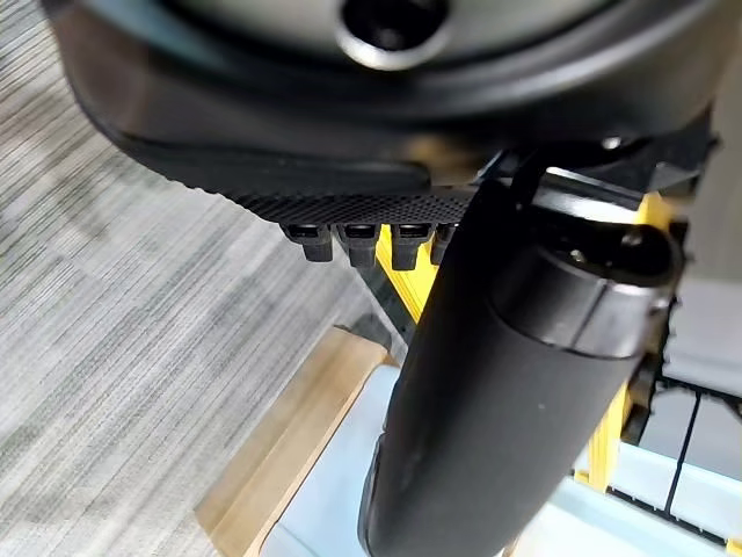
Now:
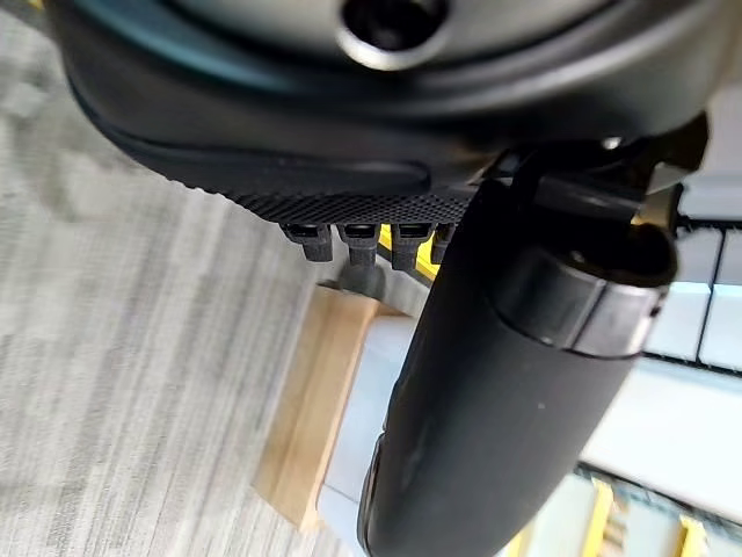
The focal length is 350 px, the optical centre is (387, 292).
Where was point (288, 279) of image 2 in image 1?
[310, 312]
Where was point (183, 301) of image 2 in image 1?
[224, 289]
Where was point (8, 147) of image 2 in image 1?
hidden
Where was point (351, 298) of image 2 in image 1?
[363, 342]
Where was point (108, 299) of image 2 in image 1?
[169, 262]
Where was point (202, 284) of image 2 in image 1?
[245, 282]
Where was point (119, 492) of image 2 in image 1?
[75, 455]
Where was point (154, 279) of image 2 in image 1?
[212, 261]
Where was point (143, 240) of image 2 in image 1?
[219, 226]
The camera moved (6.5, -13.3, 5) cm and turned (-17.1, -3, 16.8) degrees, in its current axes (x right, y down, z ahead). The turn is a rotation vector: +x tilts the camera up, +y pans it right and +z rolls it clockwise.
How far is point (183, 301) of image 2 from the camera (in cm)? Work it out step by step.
In image 1: (224, 289)
Lens distortion: small
With the camera's turn undone = (224, 289) rotated by (17.1, 3, -16.8) degrees = (232, 230)
Shift in y = 230 − 301 = -71 px
Pixels from centre = 230 − 292 = -62 px
Depth = (focal length × move down − pixels from centre × move ahead) / shift = (350 × (-13.3) − (-62) × 5) / (-71) = (-4655 − (-310)) / (-71) = -4345 / (-71) = 61.2 cm
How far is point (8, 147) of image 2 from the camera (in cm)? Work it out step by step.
In image 1: hidden, so can't triangulate
Depth by eye ≈ 43.3 cm
